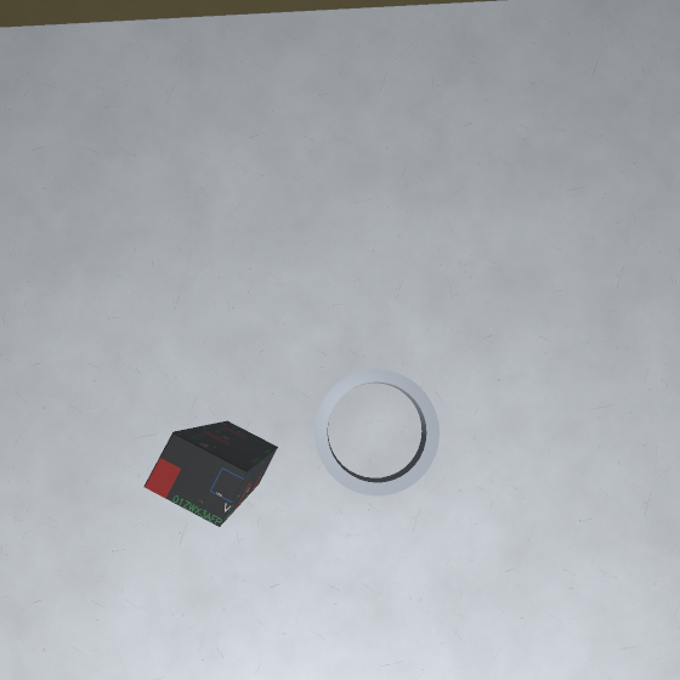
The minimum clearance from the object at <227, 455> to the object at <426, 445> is 3.1 cm.
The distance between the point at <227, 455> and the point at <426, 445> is 16.8 cm.
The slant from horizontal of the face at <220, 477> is 0°.
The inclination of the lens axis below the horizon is 84°.
